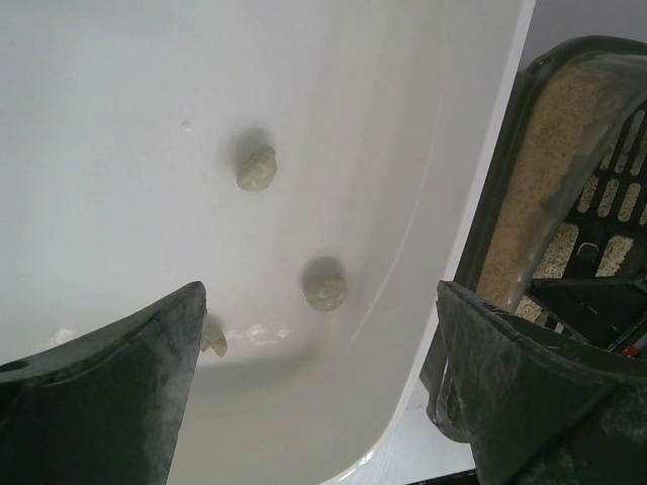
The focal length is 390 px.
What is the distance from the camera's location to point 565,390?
0.233 ft

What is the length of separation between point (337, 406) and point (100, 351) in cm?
25.7

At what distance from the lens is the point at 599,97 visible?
0.792 feet

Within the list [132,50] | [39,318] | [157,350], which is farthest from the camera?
[39,318]

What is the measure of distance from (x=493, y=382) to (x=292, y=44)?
0.234 metres

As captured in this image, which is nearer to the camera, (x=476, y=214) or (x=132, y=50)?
(x=132, y=50)

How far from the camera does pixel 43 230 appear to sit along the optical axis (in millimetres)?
238

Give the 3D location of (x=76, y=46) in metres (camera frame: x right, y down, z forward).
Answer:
(-0.138, -0.108, 0.215)

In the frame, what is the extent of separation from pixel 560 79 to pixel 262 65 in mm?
198

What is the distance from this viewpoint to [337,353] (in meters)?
0.335

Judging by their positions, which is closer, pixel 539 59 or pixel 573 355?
pixel 573 355

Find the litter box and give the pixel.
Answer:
(505,202)

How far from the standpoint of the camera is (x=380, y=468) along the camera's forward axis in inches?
16.85

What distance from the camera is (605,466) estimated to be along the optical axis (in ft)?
0.215

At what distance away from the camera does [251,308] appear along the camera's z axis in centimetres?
30.6

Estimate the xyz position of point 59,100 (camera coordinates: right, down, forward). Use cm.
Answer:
(-15.1, -8.1, 22.0)

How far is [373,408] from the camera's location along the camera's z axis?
0.287 metres

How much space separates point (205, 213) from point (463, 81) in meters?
0.188
